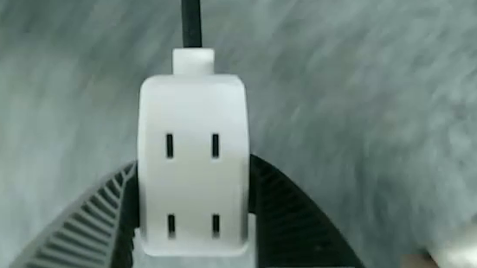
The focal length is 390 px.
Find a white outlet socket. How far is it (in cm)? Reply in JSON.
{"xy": [193, 155], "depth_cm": 10.7}
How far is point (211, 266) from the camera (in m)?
0.193
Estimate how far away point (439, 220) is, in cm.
18.3
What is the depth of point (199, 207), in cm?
10.9
